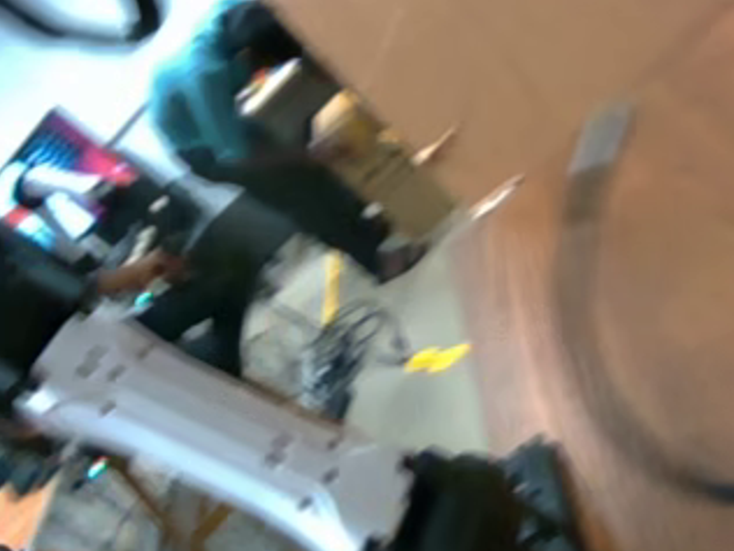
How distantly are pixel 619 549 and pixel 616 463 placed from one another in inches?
2.59

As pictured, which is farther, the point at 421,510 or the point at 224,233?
the point at 224,233

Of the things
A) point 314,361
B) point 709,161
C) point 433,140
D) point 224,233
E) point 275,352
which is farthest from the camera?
point 224,233

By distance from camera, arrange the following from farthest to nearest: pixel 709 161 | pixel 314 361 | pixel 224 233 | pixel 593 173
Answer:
pixel 224 233 > pixel 314 361 > pixel 593 173 > pixel 709 161

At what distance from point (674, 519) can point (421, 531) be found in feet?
0.604

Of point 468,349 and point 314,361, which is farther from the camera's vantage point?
point 314,361

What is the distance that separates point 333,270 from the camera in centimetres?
351.0

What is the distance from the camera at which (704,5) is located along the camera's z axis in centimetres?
80.5

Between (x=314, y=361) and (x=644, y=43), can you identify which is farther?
(x=314, y=361)

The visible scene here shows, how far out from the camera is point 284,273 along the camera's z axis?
3950 mm

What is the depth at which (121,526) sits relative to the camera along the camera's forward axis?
2846 mm

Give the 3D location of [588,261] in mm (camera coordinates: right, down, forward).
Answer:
(206, -13, 690)

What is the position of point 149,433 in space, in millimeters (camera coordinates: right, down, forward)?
(-102, 75, 359)

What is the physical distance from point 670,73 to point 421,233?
7.490 ft

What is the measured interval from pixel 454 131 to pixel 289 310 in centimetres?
274.2

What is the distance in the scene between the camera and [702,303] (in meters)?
0.551

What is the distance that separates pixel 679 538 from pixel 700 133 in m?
0.404

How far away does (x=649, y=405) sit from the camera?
1.725ft

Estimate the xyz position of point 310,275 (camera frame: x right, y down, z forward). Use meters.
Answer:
(-0.267, 0.004, 3.661)

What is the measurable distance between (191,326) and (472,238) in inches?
49.03

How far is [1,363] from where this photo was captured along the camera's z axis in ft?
1.164

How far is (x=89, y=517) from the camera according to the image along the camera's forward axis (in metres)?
2.824

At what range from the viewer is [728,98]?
2.275 feet
